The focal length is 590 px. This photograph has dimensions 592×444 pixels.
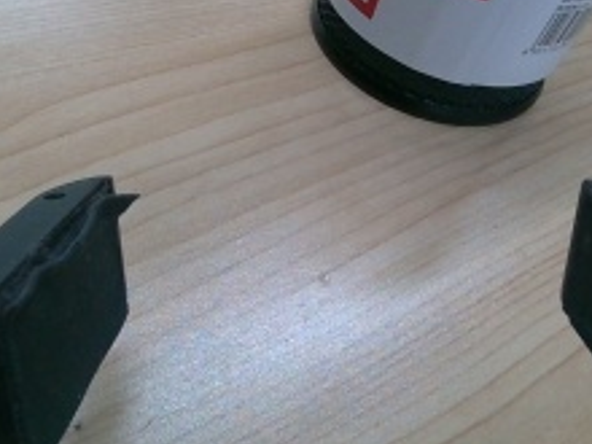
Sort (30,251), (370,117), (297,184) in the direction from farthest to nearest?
(370,117)
(297,184)
(30,251)

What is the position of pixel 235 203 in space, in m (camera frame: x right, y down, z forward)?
(-0.015, -0.005, 0.146)

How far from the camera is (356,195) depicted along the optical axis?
15.5 cm

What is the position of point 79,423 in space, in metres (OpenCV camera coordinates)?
(-0.040, 0.038, 0.110)

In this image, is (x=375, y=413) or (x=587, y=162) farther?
(x=587, y=162)

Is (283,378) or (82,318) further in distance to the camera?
(283,378)

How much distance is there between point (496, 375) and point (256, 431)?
0.056m

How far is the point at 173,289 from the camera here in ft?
0.423

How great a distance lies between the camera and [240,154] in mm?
155

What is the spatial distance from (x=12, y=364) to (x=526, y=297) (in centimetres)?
11.9

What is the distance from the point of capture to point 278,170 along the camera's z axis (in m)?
0.154

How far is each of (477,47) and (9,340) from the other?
13.3 centimetres

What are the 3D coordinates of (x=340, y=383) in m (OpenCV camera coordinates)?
(0.010, 0.034, 0.124)

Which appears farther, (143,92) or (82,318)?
(143,92)

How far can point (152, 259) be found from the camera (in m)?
0.132

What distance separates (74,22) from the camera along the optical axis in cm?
17.2

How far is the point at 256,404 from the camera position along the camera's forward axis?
11.8cm

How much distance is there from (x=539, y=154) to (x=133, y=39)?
0.128 m

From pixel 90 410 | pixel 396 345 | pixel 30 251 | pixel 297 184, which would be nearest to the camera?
pixel 30 251

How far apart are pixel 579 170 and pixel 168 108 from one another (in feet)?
0.409

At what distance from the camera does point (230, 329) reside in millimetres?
126

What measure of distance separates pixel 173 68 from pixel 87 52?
0.079ft

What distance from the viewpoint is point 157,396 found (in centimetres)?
11.5
